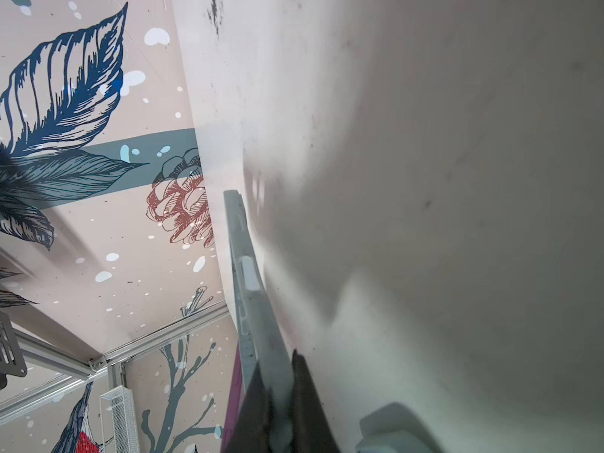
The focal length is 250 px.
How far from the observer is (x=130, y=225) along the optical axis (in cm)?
44.6

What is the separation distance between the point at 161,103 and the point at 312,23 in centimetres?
32.0

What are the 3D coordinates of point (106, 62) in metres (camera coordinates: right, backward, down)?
(-0.225, -0.270, -0.175)

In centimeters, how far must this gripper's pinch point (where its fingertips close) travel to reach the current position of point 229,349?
81.4

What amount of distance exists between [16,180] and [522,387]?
1.641 feet

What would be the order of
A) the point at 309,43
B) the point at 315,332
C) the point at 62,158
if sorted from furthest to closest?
the point at 62,158
the point at 315,332
the point at 309,43

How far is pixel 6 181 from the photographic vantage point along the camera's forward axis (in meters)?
0.298

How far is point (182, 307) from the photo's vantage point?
75.3 cm

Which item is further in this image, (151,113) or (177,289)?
(177,289)

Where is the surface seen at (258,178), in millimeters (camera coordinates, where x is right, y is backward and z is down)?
(-33, -187, -33)

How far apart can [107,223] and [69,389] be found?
583mm

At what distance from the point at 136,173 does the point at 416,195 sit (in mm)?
432

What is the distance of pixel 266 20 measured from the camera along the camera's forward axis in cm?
11.4

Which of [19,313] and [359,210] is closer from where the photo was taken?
[359,210]

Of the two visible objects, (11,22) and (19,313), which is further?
(19,313)

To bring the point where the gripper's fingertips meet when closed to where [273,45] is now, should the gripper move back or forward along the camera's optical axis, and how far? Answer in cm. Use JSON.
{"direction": "forward", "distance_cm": 1.9}

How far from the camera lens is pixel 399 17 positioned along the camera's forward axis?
0.064 meters

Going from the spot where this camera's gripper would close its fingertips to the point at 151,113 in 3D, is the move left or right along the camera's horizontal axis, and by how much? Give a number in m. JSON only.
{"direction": "left", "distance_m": 0.198}

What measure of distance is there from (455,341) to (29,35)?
40.3 cm

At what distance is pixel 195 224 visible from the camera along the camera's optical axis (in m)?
0.525

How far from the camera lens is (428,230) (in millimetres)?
77

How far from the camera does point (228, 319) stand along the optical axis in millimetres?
856

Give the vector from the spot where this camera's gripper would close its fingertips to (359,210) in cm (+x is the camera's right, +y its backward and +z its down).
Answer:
(2.9, -0.4, -5.5)

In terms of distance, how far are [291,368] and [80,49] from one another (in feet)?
1.193

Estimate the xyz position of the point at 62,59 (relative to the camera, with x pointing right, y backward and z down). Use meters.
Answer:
(-0.258, -0.249, -0.167)

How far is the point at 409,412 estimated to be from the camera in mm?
112

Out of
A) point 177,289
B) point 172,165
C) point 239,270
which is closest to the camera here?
point 239,270
